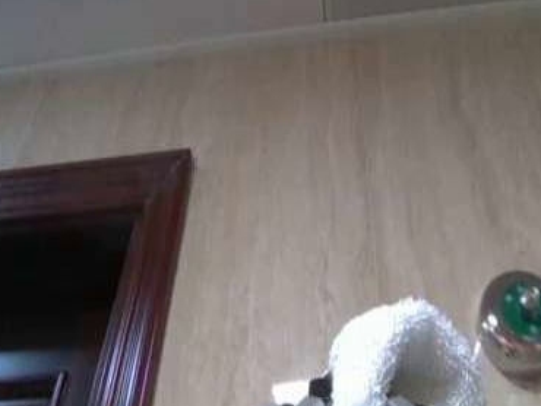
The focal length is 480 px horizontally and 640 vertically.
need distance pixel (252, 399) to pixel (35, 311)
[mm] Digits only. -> 290
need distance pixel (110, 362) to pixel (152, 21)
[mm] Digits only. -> 367
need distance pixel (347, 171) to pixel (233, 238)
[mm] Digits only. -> 128
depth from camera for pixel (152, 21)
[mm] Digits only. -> 642
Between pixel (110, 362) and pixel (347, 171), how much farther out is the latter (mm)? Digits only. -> 88
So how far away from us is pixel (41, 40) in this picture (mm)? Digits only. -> 669
